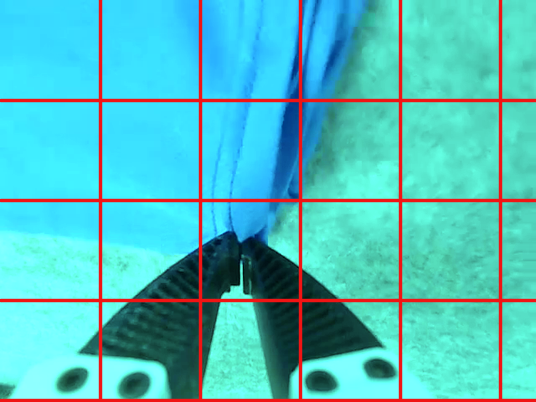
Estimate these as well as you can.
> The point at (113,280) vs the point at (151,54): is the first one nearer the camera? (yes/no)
No
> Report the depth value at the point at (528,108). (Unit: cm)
12.4 centimetres
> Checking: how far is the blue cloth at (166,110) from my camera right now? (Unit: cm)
13.9 centimetres
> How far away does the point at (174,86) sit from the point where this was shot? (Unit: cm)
13.3 centimetres
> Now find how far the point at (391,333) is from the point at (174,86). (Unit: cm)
16.5 centimetres
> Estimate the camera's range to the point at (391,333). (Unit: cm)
20.4 centimetres
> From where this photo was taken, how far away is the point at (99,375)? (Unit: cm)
7.2 centimetres
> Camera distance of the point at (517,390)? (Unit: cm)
22.2 centimetres
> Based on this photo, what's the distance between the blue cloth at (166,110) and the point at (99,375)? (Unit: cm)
9.4 centimetres
